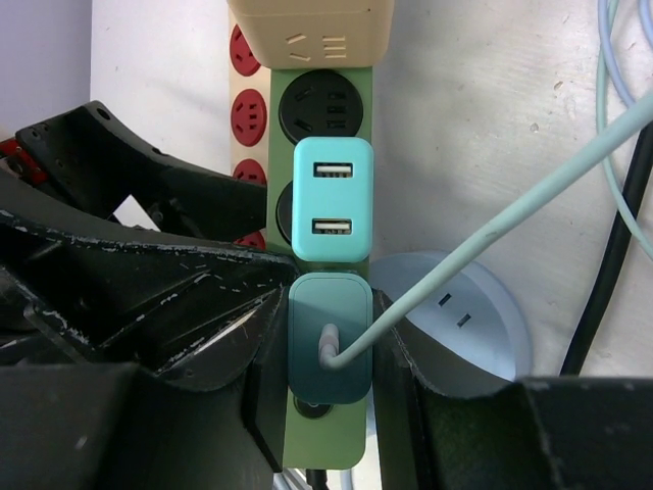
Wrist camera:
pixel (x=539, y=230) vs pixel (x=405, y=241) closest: Pixel (x=539, y=230).
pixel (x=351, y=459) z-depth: 171 millimeters.
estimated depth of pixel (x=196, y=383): 67 millimeters.
